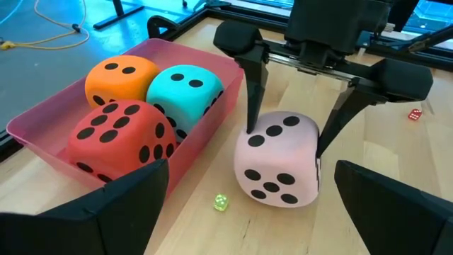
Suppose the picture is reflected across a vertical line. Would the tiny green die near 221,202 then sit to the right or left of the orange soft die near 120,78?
left
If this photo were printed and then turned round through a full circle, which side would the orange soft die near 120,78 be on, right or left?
left
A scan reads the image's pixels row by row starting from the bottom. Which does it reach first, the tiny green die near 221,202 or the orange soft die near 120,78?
the tiny green die
